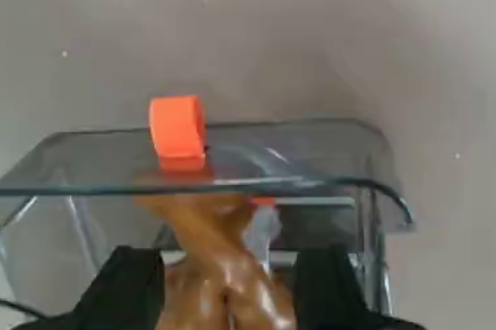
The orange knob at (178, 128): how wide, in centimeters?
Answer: 1.6
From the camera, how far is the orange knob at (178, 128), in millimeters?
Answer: 152
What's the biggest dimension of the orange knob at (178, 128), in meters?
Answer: 0.023
